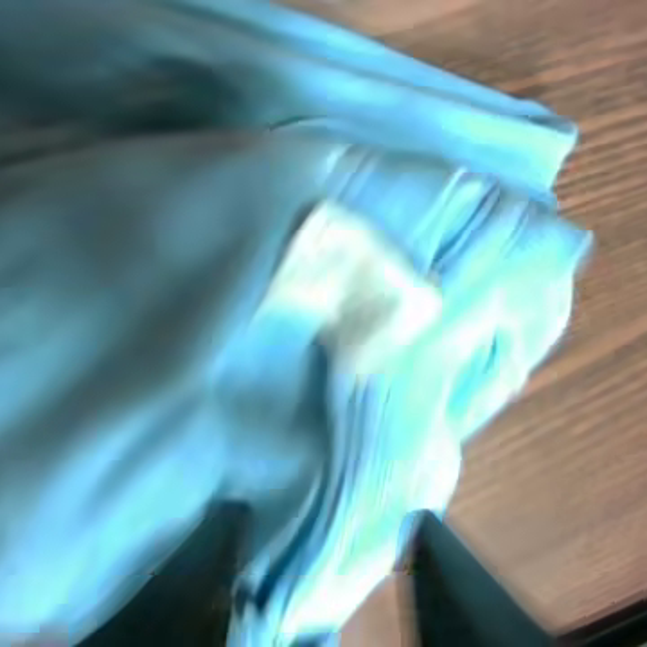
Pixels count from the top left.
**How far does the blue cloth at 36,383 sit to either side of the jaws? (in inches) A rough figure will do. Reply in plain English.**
For the fingers to line up with the blue cloth at 36,383, the hand should shift 2 in left.

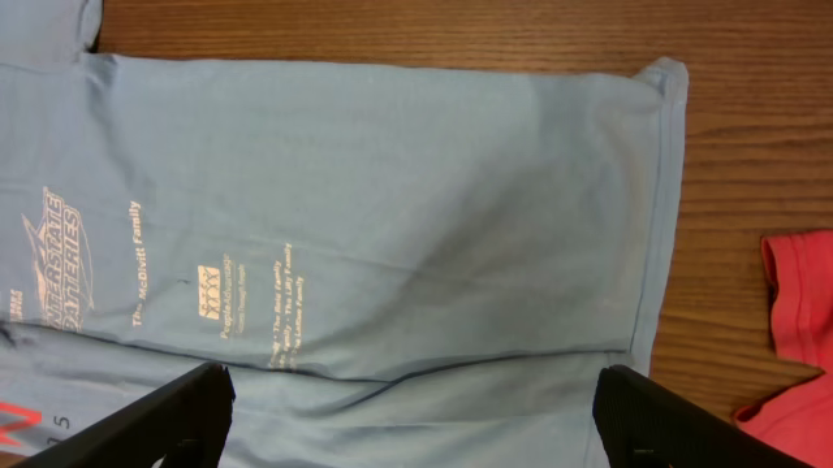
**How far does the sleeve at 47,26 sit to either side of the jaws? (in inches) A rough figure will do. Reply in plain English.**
For the fingers to line up with the sleeve at 47,26, the hand should shift 11 in left.

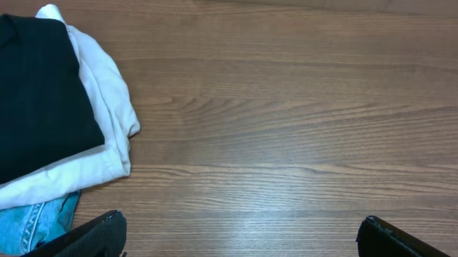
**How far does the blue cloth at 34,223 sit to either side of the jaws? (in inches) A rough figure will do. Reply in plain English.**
For the fingers to line up with the blue cloth at 34,223, the hand should shift 10 in left.

